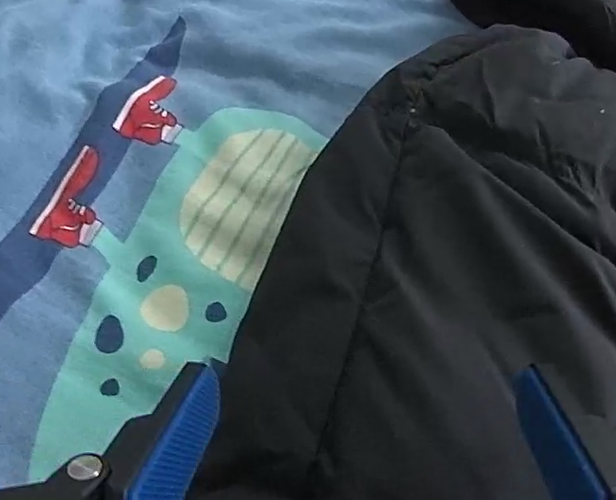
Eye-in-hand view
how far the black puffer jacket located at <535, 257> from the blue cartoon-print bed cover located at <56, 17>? around 29.2 centimetres
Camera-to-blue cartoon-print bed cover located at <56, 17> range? around 24.8 centimetres
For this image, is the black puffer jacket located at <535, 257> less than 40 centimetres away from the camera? yep
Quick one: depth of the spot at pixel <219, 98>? around 24.3 centimetres
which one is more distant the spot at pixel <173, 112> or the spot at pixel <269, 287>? the spot at pixel <173, 112>
